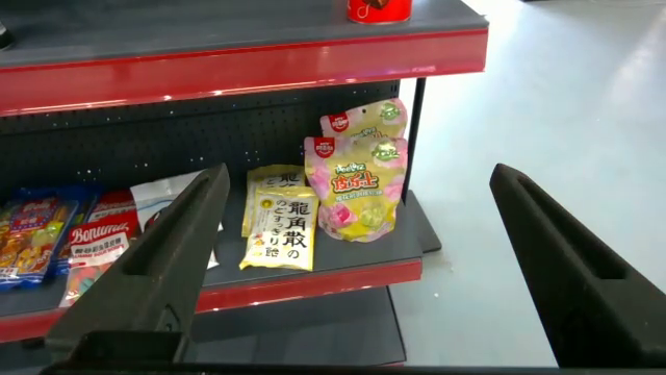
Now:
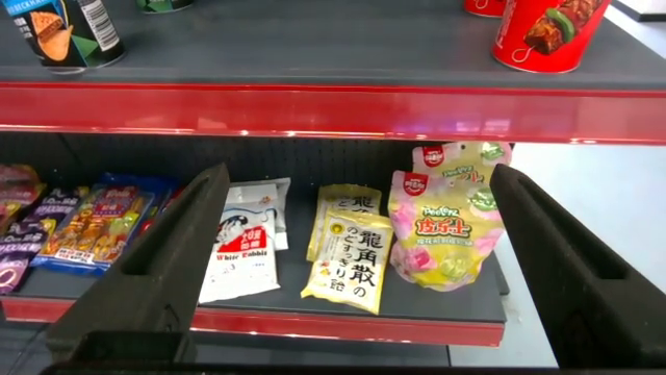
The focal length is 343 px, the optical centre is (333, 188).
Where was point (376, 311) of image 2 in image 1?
[310, 269]
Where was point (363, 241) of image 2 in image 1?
[292, 210]
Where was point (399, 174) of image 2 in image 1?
[309, 140]
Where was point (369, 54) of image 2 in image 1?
[247, 24]
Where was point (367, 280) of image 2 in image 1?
[299, 243]
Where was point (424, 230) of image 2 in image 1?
[339, 188]
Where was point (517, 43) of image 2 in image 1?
[358, 2]
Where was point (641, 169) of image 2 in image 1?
[535, 126]
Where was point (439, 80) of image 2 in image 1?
[300, 36]
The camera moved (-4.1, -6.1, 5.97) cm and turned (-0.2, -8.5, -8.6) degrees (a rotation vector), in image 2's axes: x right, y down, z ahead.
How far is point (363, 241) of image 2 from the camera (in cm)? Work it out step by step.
Same point in image 1: (292, 210)
Lens distortion: small
Corrected for the turn = (292, 210) rotated by (0.2, 8.5, 8.6) degrees = (340, 206)
Shift in y = 206 - 241 = -35 px
Pixels from centre = 206 - 188 = 18 px
Depth = (focal length · move down - pixels from centre · move ahead) / shift = (343 · (-6.1) - 18 · 5.97) / (-35) = (-2092.3 - 107.46) / (-35) = -2199.76 / (-35) = 62.9 cm
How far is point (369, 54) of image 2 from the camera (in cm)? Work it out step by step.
Same point in image 1: (247, 24)
Lens distortion: small
Corrected for the turn = (247, 24) rotated by (0.2, 8.5, 8.6) degrees = (324, 19)
Shift in x = 324 - 369 = -45 px
Pixels from centre = 324 - 333 = -9 px
Depth = (focal length · move right - pixels from centre · move ahead) / shift = (343 · (-4.1) - (-9) · 5.97) / (-45) = (-1406.3 - (-53.73)) / (-45) = -1352.57 / (-45) = 30.1 cm
